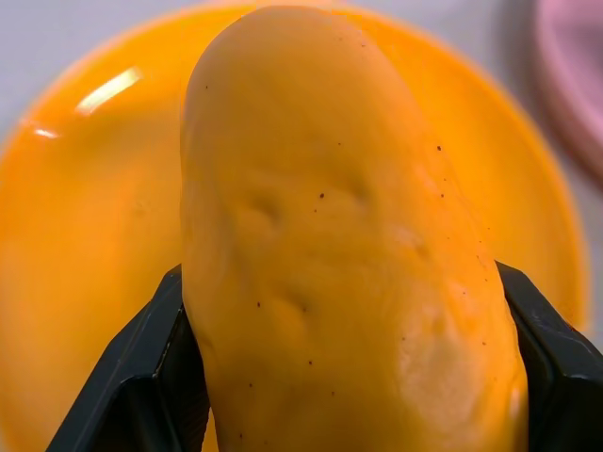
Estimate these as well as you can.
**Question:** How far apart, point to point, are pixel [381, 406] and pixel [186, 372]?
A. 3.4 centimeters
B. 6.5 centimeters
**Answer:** A

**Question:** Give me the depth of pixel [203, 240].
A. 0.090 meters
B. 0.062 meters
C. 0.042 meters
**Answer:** B

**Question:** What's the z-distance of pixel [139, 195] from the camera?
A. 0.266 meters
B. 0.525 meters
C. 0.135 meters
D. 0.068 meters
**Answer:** C

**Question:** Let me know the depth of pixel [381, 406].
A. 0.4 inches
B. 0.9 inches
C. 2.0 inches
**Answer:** C

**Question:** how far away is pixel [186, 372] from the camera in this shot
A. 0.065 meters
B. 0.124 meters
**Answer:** A

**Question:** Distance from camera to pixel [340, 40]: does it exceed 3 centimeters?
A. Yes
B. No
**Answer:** A

